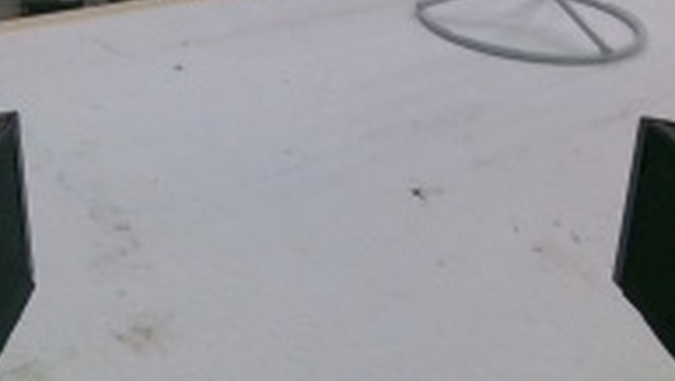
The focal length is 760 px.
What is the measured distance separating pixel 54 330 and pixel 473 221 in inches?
6.12

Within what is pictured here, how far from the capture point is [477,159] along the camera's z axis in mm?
336

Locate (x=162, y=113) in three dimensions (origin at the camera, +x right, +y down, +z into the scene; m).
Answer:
(-0.082, -0.036, 0.347)

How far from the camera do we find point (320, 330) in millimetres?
236

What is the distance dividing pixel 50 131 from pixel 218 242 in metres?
0.11

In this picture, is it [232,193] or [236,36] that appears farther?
[236,36]

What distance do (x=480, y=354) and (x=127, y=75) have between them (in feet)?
0.77

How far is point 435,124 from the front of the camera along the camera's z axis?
1.185ft

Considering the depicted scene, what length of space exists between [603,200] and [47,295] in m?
0.21

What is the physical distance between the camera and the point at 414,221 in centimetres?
29.0

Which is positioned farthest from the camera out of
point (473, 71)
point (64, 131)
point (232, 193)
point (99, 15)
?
point (99, 15)

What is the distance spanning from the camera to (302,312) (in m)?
0.24

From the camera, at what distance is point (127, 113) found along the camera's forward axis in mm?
344

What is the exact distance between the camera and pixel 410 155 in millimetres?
333

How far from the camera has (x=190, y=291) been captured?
24.5 centimetres

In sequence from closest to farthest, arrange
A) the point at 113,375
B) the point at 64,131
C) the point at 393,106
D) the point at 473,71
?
the point at 113,375, the point at 64,131, the point at 393,106, the point at 473,71

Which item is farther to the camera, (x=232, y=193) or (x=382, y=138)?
(x=382, y=138)

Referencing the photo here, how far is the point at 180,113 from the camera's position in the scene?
349mm

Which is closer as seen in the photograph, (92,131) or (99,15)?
(92,131)

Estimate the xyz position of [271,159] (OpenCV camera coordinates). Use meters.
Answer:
(-0.029, -0.014, 0.321)

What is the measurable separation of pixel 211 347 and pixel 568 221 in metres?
0.15

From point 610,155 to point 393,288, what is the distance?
0.14 m

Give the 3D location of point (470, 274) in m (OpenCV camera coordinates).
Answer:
(0.044, 0.028, 0.267)
